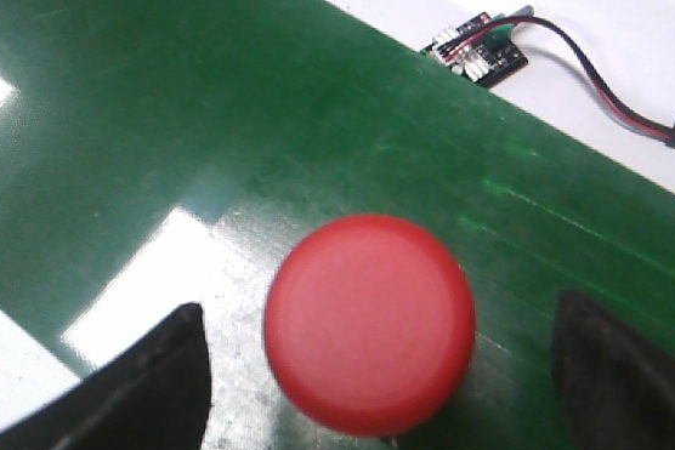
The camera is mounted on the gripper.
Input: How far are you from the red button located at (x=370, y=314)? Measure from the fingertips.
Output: 1.0 centimeters
